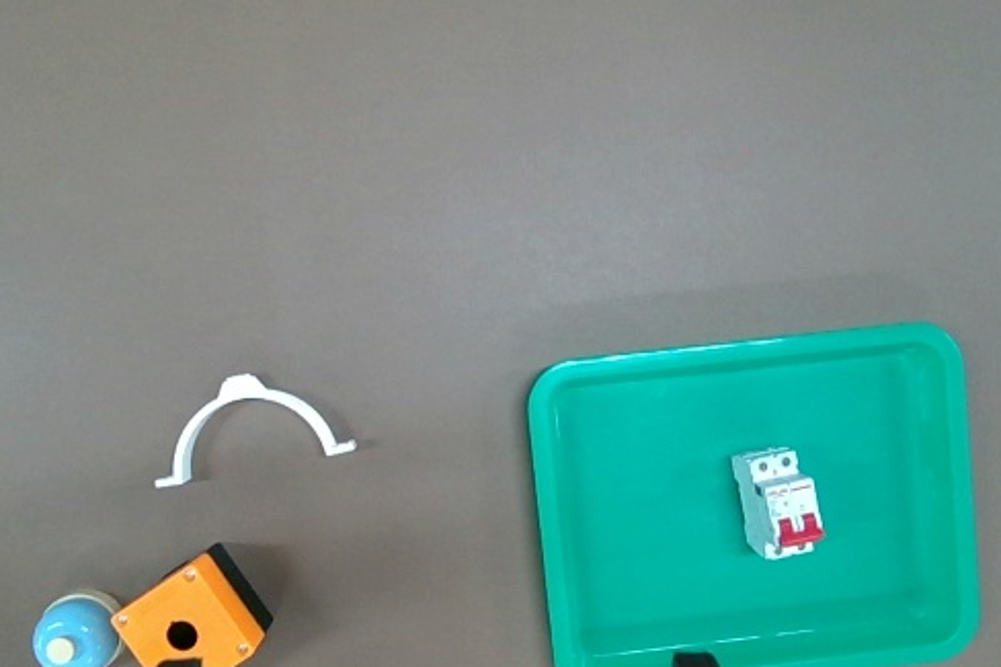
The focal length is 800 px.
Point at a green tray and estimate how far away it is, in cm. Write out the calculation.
Pixel: (653, 571)
Opposite edges: (542, 536), (970, 488)
Apparent size = √((970 − 542)² + (536 − 488)²) = 431 px
Real size ≈ 33.3 cm
Depth = focal length × real size ÷ apparent size = 800 × 33.3 ÷ 431 = 61.8 cm
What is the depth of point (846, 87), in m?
0.609
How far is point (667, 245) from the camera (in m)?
0.614
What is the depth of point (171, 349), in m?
0.608
